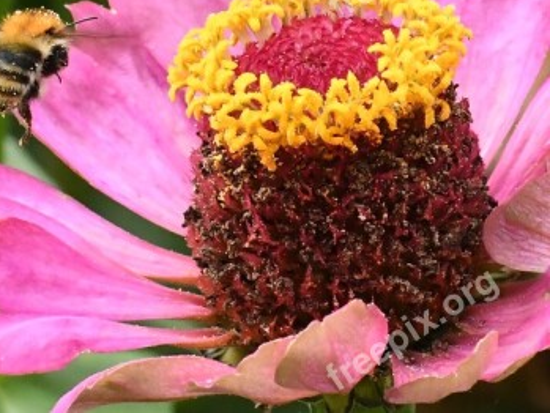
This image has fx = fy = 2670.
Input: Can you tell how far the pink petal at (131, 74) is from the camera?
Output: ~25.3 cm.
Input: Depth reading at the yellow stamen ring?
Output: ~23.3 cm.
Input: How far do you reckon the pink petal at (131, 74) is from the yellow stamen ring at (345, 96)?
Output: ~2.6 cm.
